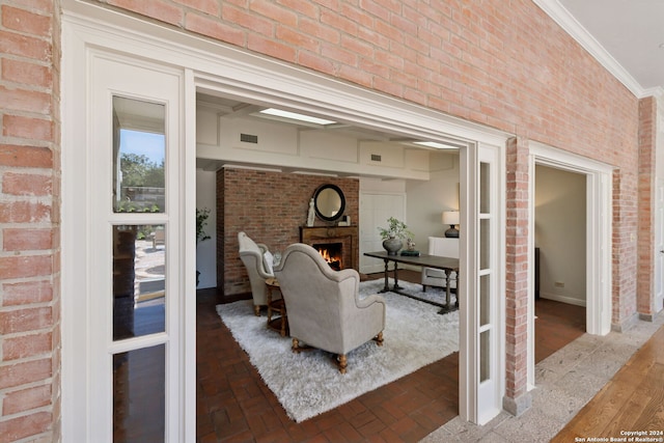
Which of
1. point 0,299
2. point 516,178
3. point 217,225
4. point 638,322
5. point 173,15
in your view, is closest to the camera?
point 0,299

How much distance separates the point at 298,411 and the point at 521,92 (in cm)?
287

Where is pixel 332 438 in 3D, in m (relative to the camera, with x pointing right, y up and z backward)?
(0.00, -1.40, -1.87)

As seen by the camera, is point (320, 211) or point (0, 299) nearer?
point (0, 299)

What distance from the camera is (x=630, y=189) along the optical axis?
3.78 meters

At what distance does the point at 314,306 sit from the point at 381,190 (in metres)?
5.20

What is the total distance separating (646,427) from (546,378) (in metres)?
0.65

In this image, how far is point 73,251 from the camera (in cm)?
85

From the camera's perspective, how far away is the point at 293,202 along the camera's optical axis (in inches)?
224

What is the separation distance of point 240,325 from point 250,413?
1.69 m

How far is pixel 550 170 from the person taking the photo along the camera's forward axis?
15.7 feet

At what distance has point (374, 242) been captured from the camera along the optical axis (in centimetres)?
730

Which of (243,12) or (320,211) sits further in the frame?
(320,211)

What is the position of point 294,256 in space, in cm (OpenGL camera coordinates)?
(-35, -32, -265)

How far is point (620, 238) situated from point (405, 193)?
466 centimetres

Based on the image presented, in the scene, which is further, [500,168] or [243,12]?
[500,168]

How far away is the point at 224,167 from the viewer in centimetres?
496

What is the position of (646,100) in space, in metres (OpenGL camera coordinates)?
(4.32, 1.66, -3.96)

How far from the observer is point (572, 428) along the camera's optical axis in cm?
197

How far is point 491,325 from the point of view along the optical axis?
211 cm

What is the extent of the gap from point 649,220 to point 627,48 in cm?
245

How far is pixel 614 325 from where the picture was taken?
3613 millimetres

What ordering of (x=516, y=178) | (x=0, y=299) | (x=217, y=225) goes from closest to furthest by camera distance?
1. (x=0, y=299)
2. (x=516, y=178)
3. (x=217, y=225)
